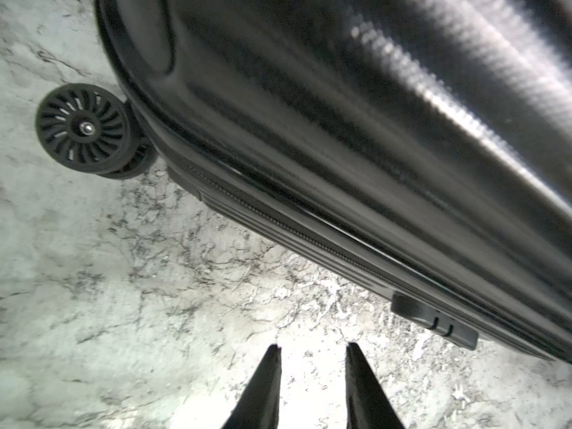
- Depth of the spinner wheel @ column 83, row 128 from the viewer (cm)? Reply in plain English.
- 16.2 centimetres from the camera.
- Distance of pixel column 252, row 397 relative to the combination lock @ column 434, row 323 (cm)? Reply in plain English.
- approx 14.7 centimetres
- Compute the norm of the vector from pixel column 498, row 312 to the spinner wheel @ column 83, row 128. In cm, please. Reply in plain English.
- Best guess: 26.4 centimetres.
